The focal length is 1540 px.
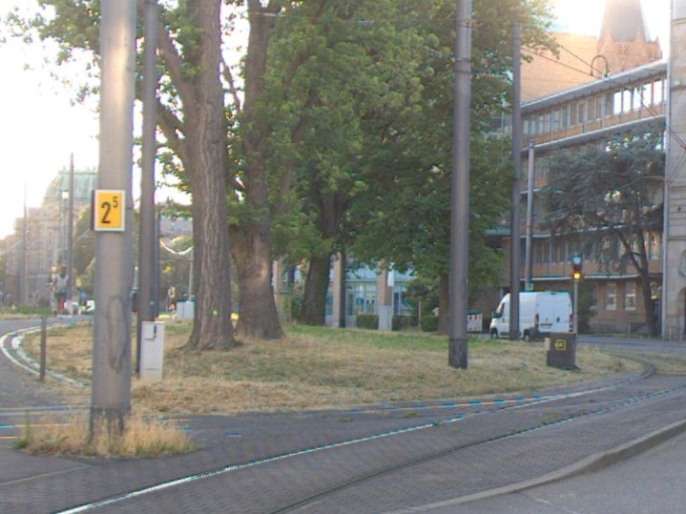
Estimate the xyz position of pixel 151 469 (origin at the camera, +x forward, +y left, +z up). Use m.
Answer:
(15.27, 1.82, -1.96)

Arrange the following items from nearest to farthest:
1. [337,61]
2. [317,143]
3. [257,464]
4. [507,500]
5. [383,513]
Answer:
[383,513], [507,500], [257,464], [337,61], [317,143]

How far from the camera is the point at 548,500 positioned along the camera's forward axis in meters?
13.0

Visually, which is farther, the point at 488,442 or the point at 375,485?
the point at 488,442

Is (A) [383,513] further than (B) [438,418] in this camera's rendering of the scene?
No

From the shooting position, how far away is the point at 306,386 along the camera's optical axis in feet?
86.2

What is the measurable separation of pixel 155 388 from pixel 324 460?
834 centimetres

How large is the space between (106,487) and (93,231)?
3239 mm

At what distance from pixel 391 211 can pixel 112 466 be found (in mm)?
42305

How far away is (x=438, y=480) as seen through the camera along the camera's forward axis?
14.5 meters

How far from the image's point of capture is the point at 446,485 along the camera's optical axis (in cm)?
1402

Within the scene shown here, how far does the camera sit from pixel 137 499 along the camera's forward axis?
1323 centimetres

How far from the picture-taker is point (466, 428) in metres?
21.1

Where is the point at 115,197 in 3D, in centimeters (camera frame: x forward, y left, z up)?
(1624, 228, 57)

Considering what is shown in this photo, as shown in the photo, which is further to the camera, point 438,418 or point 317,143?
point 317,143

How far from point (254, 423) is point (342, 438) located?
8.75 ft

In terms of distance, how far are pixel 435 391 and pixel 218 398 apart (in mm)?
4937

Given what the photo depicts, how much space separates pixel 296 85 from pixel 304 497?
25.0 m

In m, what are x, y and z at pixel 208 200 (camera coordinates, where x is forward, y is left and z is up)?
(29.29, 2.45, 0.98)

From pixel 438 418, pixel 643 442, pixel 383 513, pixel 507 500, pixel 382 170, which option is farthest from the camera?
pixel 382 170

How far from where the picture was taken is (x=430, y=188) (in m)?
57.9

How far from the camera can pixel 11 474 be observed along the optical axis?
14.7 metres

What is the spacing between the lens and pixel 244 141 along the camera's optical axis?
3532 centimetres
